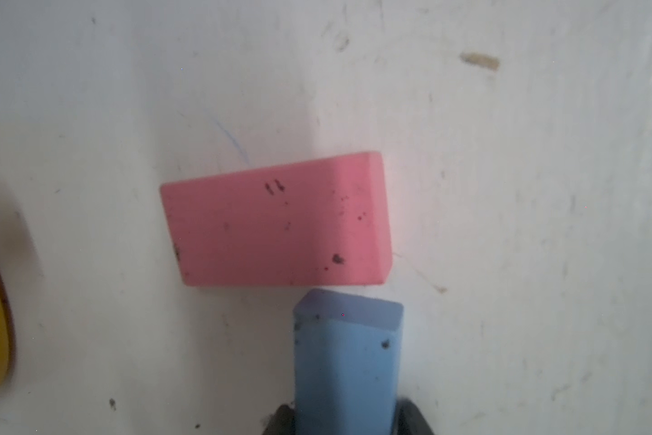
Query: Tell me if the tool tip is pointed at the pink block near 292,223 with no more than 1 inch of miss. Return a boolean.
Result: False
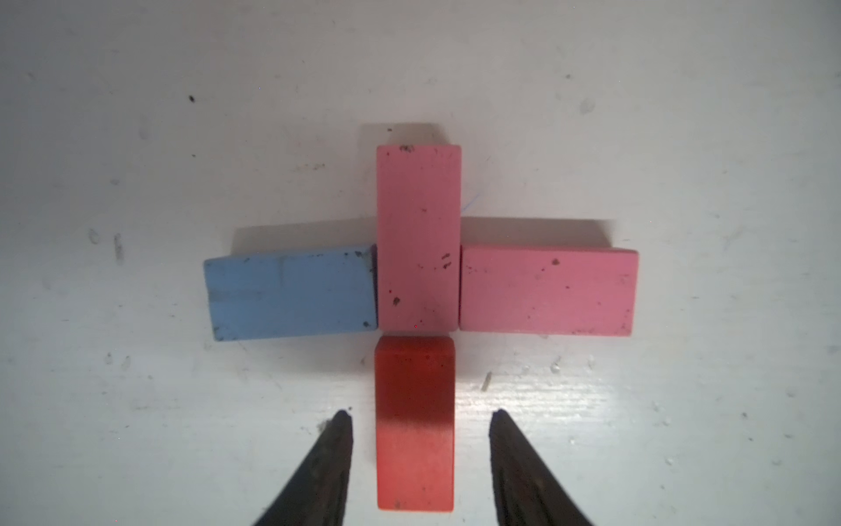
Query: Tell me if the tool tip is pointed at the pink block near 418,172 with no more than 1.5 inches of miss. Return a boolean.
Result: False
